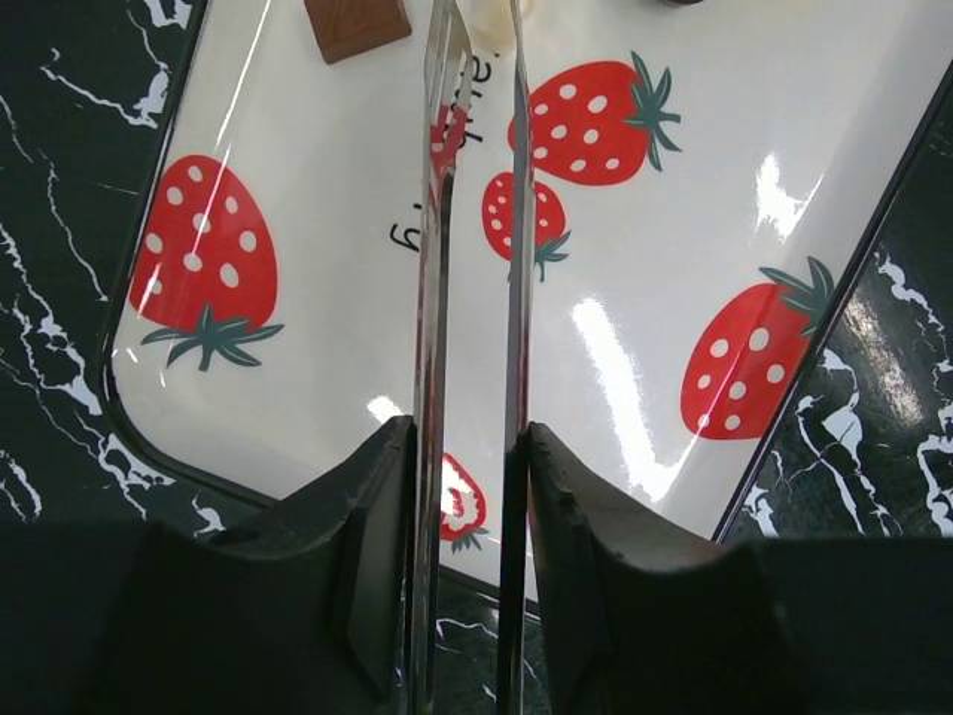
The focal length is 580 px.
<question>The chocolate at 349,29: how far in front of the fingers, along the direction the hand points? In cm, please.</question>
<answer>14.9</answer>
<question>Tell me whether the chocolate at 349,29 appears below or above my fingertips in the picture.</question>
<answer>Above</answer>
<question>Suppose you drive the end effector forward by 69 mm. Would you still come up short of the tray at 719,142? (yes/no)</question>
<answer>Yes</answer>
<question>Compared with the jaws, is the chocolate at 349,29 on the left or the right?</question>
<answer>left</answer>
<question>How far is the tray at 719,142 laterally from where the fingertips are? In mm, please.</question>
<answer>right by 94</answer>
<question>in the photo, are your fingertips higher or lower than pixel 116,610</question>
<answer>Higher</answer>
